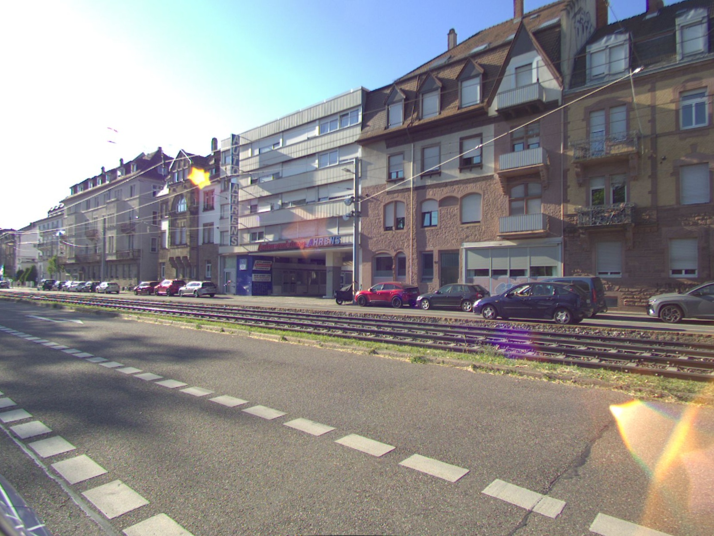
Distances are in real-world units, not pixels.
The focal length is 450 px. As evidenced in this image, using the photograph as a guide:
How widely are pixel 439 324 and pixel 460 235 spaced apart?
1353cm

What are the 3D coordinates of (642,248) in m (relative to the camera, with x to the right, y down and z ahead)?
(14.02, -0.92, 22.01)

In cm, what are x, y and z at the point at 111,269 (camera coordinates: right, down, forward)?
(-3660, 16, 6606)

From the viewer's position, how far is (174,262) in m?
51.2

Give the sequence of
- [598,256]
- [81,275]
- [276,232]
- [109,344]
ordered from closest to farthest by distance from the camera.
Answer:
[109,344] → [598,256] → [276,232] → [81,275]

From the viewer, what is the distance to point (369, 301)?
27.3 m

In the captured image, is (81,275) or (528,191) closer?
(528,191)

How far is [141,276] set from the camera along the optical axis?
198 feet

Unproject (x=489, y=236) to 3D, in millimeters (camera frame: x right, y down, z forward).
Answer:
(8076, -1887, 27192)

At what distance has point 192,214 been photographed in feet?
162

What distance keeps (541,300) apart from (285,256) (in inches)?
1176

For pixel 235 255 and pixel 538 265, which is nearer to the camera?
pixel 538 265

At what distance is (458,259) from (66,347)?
23.3 m

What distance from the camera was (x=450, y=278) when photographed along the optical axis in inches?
1143

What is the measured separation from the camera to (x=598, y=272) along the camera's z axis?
23440 millimetres

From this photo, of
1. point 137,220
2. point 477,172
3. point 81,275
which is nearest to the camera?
point 477,172

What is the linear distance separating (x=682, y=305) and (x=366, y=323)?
40.8 feet

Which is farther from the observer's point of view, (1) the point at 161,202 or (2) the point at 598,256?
(1) the point at 161,202

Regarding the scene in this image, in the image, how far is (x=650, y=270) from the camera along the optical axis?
21782 mm

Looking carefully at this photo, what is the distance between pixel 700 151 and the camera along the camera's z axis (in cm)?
2062

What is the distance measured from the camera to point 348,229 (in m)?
35.0

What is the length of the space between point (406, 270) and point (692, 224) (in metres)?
16.1

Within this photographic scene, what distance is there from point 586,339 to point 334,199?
88.1 feet
